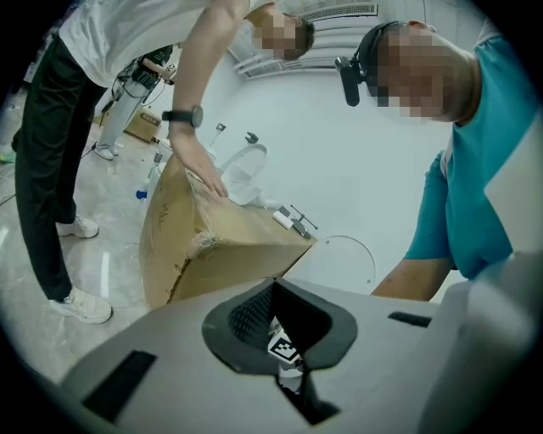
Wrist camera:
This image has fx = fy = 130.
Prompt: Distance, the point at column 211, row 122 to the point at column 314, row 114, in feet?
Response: 9.2 feet

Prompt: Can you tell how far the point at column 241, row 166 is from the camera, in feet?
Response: 3.6 feet

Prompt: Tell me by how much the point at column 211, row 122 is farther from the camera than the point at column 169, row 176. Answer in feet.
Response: 7.5 feet

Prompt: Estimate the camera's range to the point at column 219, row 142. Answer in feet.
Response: 6.8 feet

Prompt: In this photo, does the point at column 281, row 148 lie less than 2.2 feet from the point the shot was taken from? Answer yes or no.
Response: no

